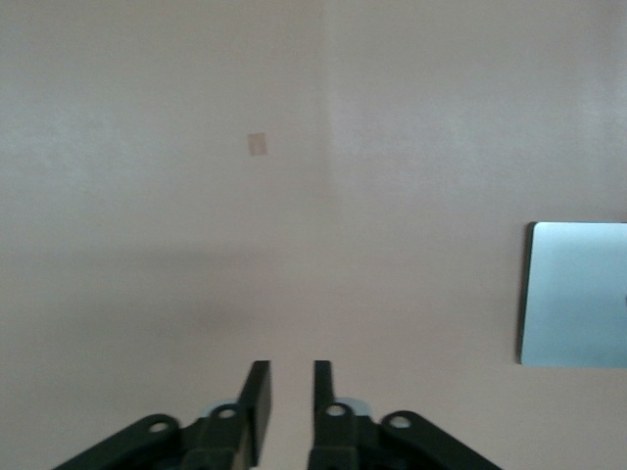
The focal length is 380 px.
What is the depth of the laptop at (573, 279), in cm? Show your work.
Real size ≈ 21.1 cm
Opposite edges: (573, 222), (573, 366)
Size in the image = 366 - 222 = 144 px
Depth = focal length · real size / size in the image = 380 · 21.1 / 144 = 55.7 cm
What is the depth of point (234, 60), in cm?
49.7
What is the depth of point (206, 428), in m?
0.106
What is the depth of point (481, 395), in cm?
55.8
